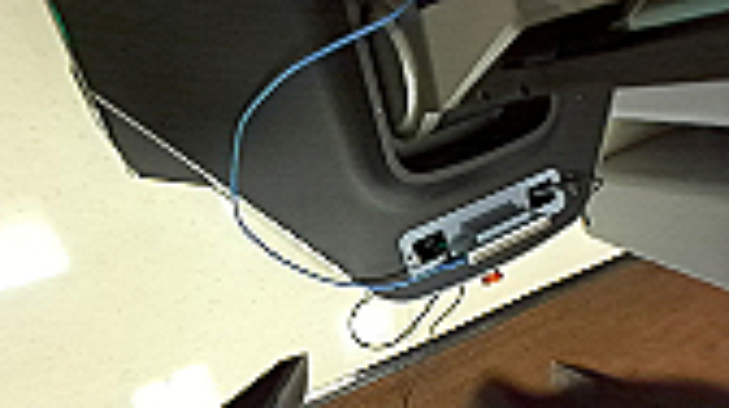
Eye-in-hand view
From the viewpoint of this photo, the surface at 709,301 is 1.267 m away.
Of the two, the surface at 592,119 and the surface at 388,123, the one nearest the camera is the surface at 388,123.
A string stretched from the surface at 15,41 to the surface at 709,301 would measure 1.831 m.
